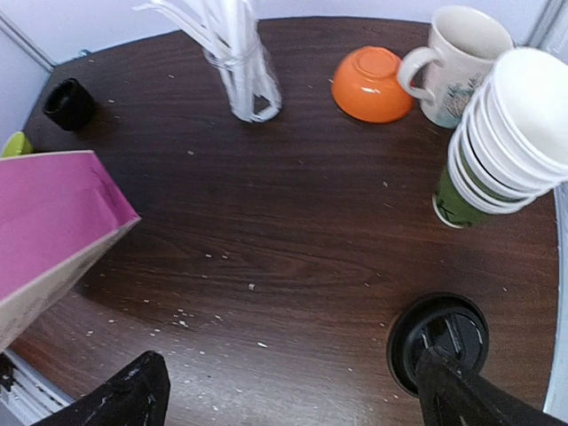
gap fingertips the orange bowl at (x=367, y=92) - 0.334 meters
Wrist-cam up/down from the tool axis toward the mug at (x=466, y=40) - up
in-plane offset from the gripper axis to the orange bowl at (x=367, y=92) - right by 0.096 meters, up by 0.084 meters
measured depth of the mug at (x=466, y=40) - 0.260 meters
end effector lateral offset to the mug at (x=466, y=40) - right by 0.198 meters
